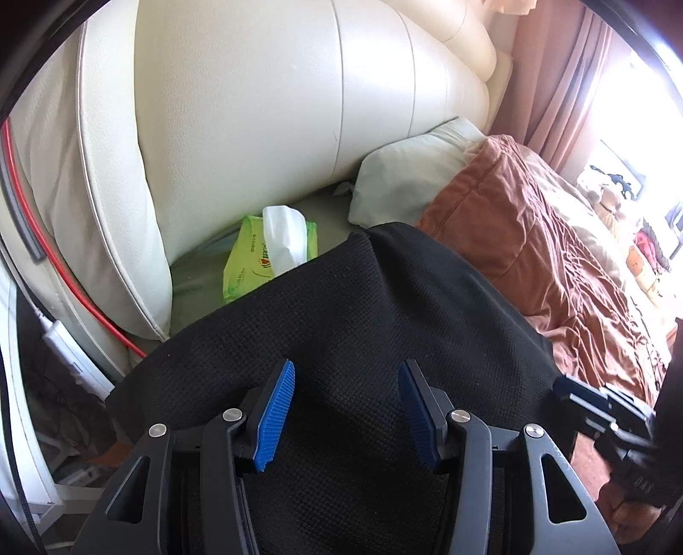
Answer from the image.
The depth of the spot at pixel (226, 237) is 30.0 centimetres.
Comparing the spot at pixel (428, 498) with the spot at pixel (309, 284), the nearer to the camera is the spot at pixel (428, 498).
The estimated depth of the spot at pixel (306, 103) from the camera is 23.7 centimetres.
A string stretched from the spot at pixel (438, 418) to the spot at pixel (428, 498) would measure 7.0 centimetres.
Comparing the spot at pixel (424, 498) with the spot at pixel (493, 193), the object at greater depth is the spot at pixel (493, 193).
Along the camera's viewing axis, the spot at pixel (438, 418) is 7.8 centimetres out.
